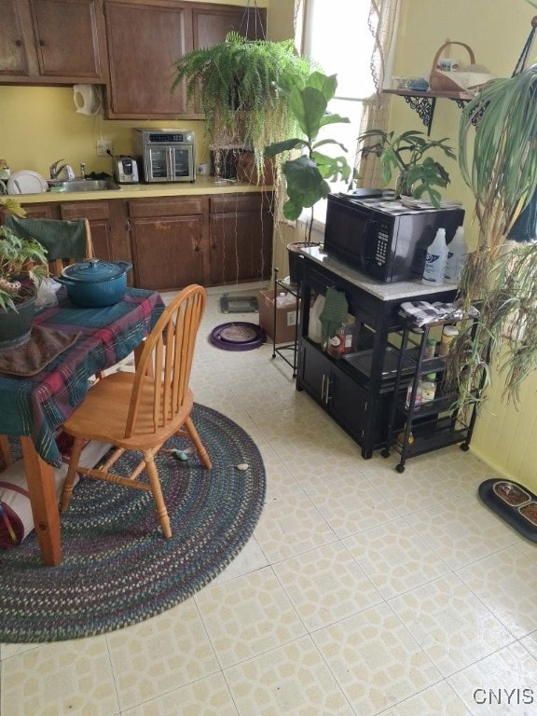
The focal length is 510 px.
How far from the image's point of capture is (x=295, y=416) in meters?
2.73

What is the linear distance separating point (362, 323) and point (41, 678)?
1.94 m

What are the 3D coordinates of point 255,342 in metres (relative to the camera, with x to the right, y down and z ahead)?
(-0.08, -0.10, 3.44)

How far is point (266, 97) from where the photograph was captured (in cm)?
275

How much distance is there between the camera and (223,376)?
10.0 ft

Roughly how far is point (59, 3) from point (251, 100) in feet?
5.48

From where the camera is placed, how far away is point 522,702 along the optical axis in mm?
1453

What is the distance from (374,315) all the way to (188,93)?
181cm

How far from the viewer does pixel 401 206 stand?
2215 millimetres

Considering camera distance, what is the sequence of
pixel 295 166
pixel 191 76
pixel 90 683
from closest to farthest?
pixel 90 683 < pixel 295 166 < pixel 191 76

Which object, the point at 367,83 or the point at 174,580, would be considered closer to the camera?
the point at 174,580

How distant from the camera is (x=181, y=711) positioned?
1.42 metres

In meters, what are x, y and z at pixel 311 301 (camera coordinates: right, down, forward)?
(0.24, -0.31, 2.83)

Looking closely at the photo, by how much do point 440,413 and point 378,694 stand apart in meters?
1.41

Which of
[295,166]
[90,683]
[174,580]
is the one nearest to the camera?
[90,683]

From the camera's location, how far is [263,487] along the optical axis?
223cm

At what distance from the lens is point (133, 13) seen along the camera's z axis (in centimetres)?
351

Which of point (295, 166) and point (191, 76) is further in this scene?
point (191, 76)

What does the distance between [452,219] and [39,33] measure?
2981 mm

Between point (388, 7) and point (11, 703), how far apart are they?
3126 millimetres

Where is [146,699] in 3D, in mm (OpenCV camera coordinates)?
(-342, 962, 1442)

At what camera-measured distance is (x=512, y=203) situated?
1.56 metres

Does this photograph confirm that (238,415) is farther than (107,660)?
Yes
